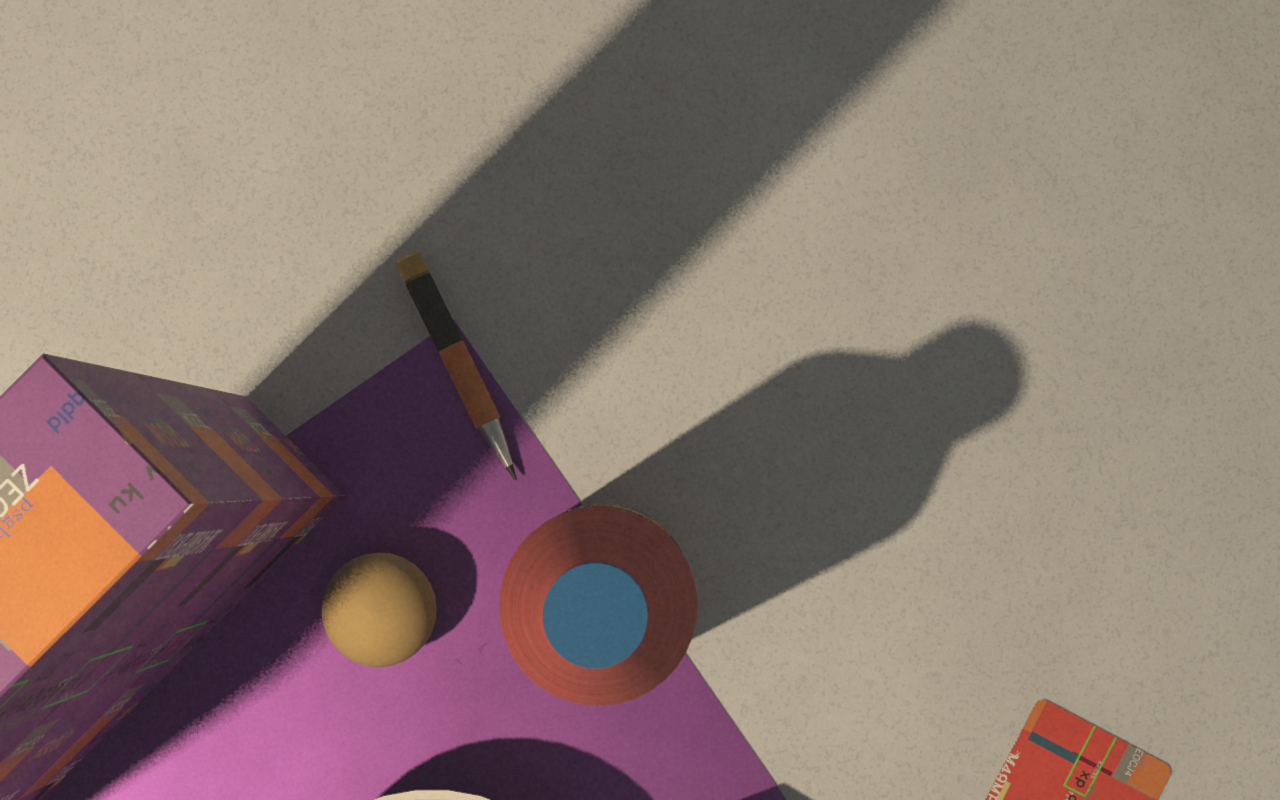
(1) Is the distance from the camera to the ball at (378, 610) greater than the distance to the bottle at (598, 605)?
Solution: Yes.
(2) What depth would a depth sensor at the camera report for the pen at (454, 354)? Answer in centimetres. No need to be exact. Use a full sentence.
Solution: The depth of the pen at (454, 354) is 86cm.
(3) What is the distance between the camera and the spot at (797, 566)? Answer in centimetres. No need to be exact. Use a full sentence.
Solution: The image puts the spot at (797, 566) at a depth of 86cm.
(4) What's the camera depth reading for the spot at (383, 312)? Answer in centimetres. No need to be exact. Use a full sentence.
Solution: The spot at (383, 312) appears at a camera distance of 87cm.
(5) Quick check: how far is the ball at (378, 610) from the pen at (454, 354)? Answer in centimetres. No need to be exact. Tell me briefly.
Solution: Straight-line distance, the ball at (378, 610) to the pen at (454, 354): 10cm.
(6) Tell me the distance from the viewpoint to the spot at (1042, 757). Answer in centimetres. No need to be exact. Use a full sentence.
Solution: The spot at (1042, 757) appears at a camera distance of 86cm.
